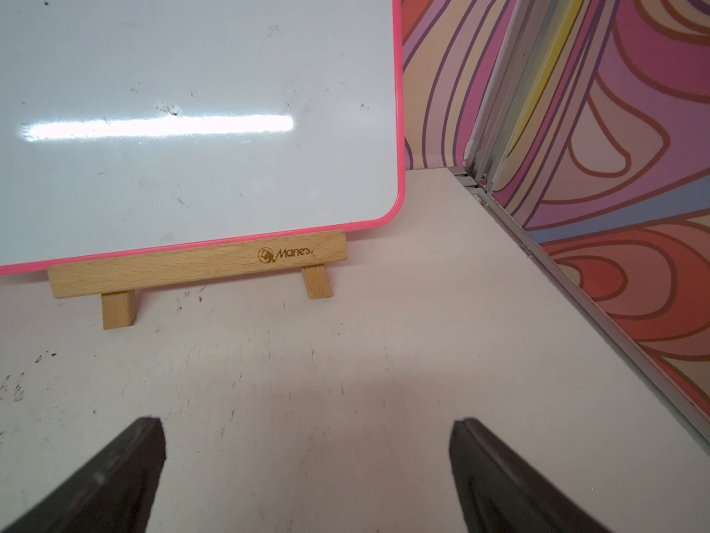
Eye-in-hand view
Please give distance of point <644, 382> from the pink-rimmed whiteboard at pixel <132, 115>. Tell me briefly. That's roughly 38.7 cm.
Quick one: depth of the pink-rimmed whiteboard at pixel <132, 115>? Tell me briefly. Approximately 17.4 cm.
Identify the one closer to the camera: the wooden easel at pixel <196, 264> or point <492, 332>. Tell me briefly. Closer: the wooden easel at pixel <196, 264>
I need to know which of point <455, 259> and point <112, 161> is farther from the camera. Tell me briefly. I think point <455, 259>.
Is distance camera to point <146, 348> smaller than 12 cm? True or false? false
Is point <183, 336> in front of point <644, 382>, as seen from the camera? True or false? true
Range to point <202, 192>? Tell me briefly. Its depth is about 19.2 cm.
